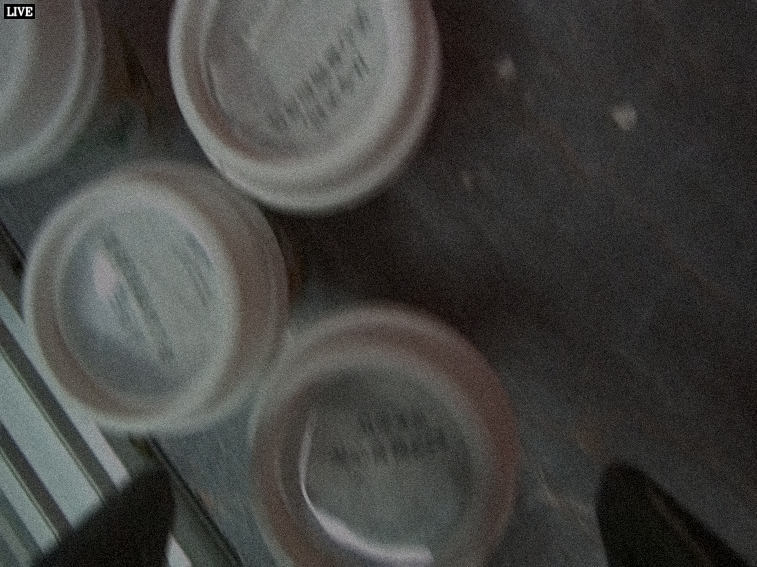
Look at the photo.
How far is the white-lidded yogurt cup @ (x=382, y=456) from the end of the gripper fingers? 2.1 cm
